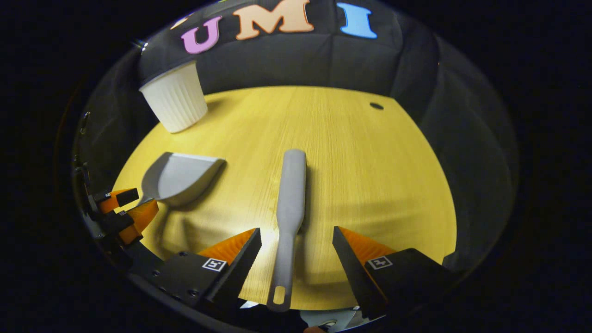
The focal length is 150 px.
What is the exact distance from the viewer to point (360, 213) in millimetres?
192

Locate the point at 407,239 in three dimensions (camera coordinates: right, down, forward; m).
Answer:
(0.174, 0.099, 0.162)

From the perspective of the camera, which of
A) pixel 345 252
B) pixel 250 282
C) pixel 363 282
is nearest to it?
pixel 363 282

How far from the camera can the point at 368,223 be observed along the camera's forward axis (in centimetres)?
18.3

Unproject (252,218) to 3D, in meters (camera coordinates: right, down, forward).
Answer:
(-0.051, 0.056, 0.192)

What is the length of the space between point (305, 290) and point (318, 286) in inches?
0.70

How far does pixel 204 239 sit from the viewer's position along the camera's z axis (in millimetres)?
173

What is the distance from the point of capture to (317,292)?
13.5 centimetres

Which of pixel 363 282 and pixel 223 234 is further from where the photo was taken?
pixel 223 234

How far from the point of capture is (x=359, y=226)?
182 millimetres

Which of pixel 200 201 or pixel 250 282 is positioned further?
pixel 200 201

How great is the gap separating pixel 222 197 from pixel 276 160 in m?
0.109

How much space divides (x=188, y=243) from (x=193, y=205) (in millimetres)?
69

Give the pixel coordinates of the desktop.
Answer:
(379,175)

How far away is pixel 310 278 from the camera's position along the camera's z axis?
14.7cm

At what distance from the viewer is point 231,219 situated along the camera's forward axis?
191mm

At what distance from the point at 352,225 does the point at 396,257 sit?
0.119 meters

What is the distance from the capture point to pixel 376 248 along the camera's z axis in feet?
0.288
